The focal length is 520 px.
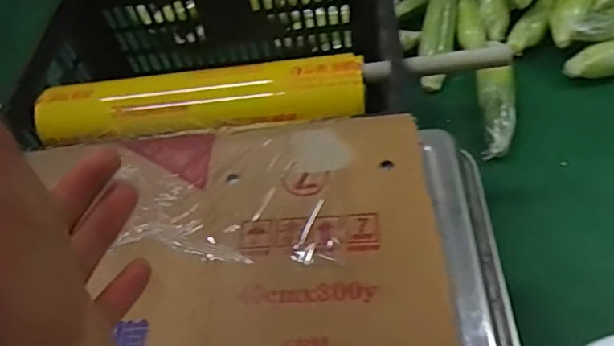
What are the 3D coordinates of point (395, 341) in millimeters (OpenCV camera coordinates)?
(63, 120, 370)

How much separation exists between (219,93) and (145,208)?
204mm

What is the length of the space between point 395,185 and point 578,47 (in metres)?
0.60

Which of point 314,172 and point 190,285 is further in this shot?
point 314,172

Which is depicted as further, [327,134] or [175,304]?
[327,134]

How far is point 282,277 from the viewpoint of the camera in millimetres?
408

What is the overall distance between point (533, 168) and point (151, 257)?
606 millimetres

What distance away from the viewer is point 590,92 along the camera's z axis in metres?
0.87

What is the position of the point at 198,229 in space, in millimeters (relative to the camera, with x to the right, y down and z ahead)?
(-92, 48, 440)

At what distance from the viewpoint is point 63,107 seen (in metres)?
0.63

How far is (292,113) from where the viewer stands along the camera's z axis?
2.064ft

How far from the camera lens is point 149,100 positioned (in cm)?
61.7

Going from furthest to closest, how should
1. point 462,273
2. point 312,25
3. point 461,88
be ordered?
point 461,88
point 312,25
point 462,273

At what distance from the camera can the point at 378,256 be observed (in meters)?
0.41

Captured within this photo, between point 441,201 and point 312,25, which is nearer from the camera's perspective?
point 441,201

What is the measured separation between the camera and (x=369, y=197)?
0.45m

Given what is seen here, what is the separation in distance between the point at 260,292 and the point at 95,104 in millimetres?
375

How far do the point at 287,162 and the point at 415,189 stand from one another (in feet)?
0.39

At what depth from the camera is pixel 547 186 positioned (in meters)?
0.78

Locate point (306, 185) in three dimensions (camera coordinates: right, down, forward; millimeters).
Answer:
(0, 11, 459)

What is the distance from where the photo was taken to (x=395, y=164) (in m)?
0.47

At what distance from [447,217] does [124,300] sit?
0.29 metres

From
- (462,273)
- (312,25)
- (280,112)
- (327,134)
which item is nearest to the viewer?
(462,273)
